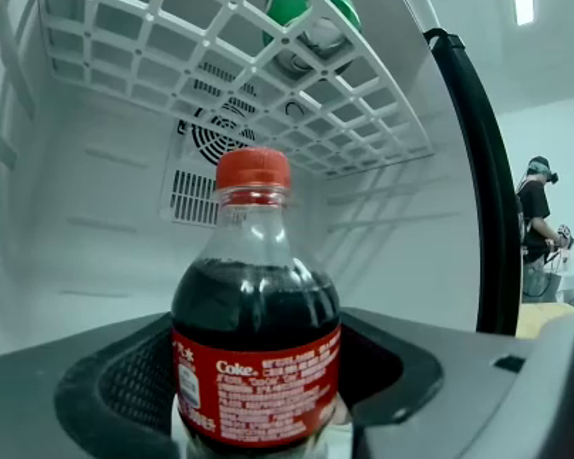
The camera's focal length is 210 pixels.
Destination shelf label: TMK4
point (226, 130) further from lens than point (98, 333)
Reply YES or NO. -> YES.
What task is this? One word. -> Grasping
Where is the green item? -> It is on the white grid shelf.
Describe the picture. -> A gripper is at a red-capped Coke bottle inside a white refrigerator, with a person standing in the room at the right.
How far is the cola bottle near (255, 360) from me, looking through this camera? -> The depth is 3.1 in.
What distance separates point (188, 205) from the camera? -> I'd say 7.4 in.
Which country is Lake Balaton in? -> Lake Balaton is in Hungary.
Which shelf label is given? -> Shelf TMK4
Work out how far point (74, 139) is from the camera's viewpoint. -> Depth: 4.4 in.
